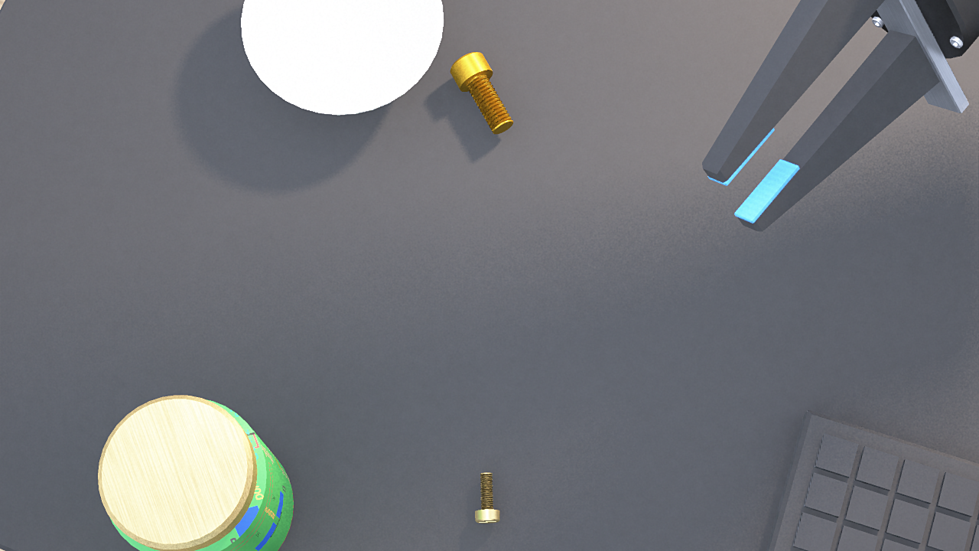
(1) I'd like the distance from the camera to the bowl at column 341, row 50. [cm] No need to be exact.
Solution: 79 cm.
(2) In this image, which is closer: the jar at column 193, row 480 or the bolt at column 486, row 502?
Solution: The jar.
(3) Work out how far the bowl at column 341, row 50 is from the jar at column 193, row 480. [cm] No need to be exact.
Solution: 26 cm.
